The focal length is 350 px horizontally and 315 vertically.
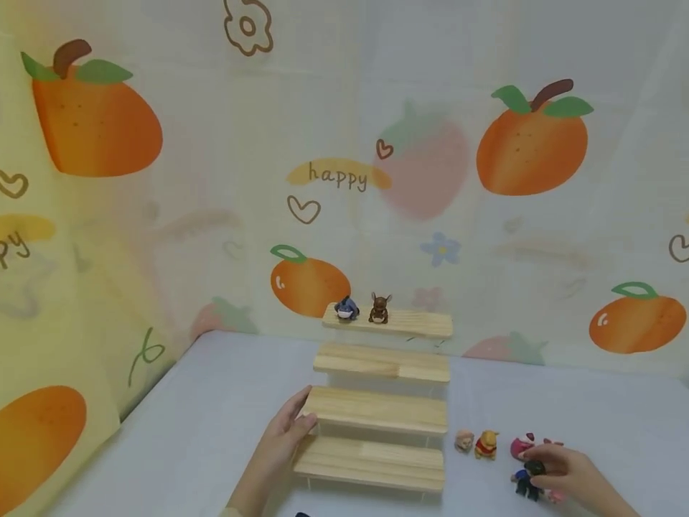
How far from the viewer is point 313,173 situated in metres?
0.538

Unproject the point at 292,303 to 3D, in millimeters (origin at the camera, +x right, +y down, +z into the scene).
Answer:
(-103, 99, 715)

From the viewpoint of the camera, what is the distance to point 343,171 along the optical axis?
0.528m

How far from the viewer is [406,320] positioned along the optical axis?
1.744 ft

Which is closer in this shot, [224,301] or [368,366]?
[368,366]

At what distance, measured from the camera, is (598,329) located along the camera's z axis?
1.955 feet

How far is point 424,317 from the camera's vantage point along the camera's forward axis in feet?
1.734

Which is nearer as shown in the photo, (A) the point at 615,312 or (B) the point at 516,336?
(A) the point at 615,312

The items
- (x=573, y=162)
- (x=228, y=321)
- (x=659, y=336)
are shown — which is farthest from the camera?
(x=228, y=321)

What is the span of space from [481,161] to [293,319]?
19.59 inches

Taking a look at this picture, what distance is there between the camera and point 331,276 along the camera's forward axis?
2.126 ft

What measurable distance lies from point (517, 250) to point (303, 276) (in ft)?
1.270

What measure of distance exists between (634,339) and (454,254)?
1.301ft

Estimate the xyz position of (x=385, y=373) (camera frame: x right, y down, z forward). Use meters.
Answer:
(0.059, 0.185, 0.497)

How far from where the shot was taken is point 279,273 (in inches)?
26.83

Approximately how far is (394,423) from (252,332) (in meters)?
0.428

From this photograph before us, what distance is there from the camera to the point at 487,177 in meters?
0.478

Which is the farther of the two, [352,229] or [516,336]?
[516,336]

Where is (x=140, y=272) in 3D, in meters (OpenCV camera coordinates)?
(-0.323, 0.025, 0.604)

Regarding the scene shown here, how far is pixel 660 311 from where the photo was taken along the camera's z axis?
1.805 ft

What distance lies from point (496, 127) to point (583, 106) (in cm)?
11.2

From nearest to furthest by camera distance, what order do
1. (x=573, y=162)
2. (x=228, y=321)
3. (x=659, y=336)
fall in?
1. (x=573, y=162)
2. (x=659, y=336)
3. (x=228, y=321)

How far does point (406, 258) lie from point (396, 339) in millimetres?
218
